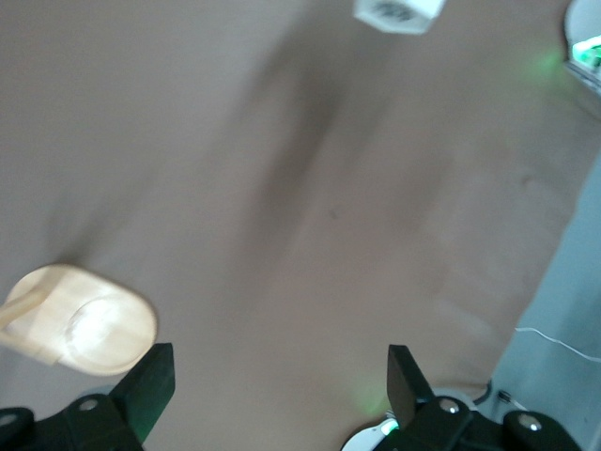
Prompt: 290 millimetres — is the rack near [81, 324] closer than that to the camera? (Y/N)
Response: N

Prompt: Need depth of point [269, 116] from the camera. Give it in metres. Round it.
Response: approx. 0.64 metres

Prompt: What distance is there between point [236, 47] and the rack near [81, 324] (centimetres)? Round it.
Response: approx. 52 centimetres

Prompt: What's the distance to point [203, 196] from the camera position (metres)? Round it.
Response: approx. 0.62 metres

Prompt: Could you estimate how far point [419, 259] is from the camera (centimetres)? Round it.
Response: approx. 74 centimetres

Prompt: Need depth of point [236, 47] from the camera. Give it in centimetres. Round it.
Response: approx. 62 centimetres

